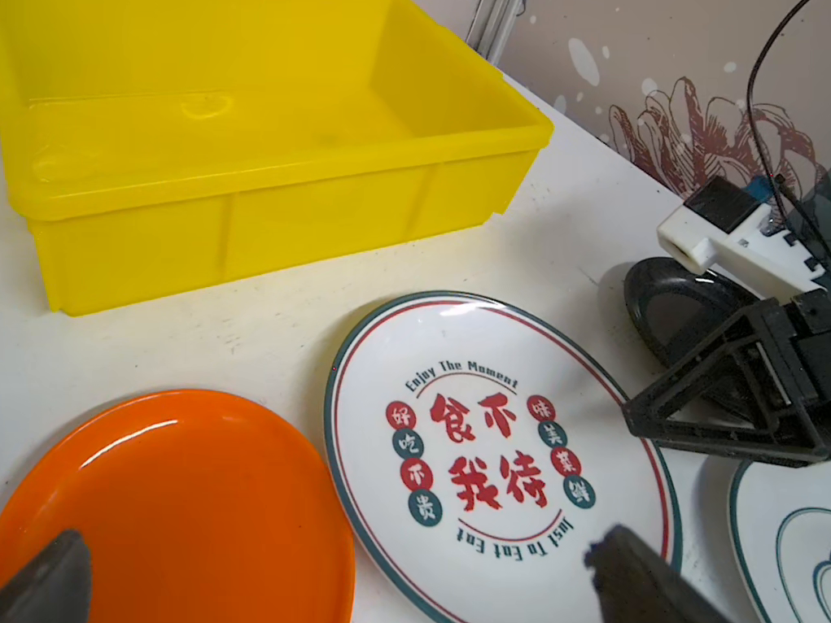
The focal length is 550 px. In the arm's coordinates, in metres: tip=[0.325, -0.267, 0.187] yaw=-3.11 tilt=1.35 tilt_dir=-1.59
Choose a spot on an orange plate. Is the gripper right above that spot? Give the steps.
Orange plate: pixel (171, 542)
Spot straight below the gripper: below the image
Gap right in the image ≈ -0.040 m
Gap up in the image ≈ 0.068 m
Image right, in the arm's axes = (cos(yaw), sin(yaw)) = (cos(-3.11), sin(-3.11)) = (-1.000, -0.032)
Image up, in the arm's axes = (-sin(yaw), cos(yaw)) = (0.032, -1.000)
Move = gap right · image right + gap up · image up = -0.040 · (-1.000, -0.032) + 0.068 · (0.032, -1.000) = (0.042, -0.067) m
New position = tip + move = (0.325, -0.267) + (0.042, -0.067) = (0.367, -0.334) m
Distance to move = √(0.042² + (-0.067)²) = 0.079 m
Lined up (within 0.02 m)? 0.079 ≥ 0.02, so no
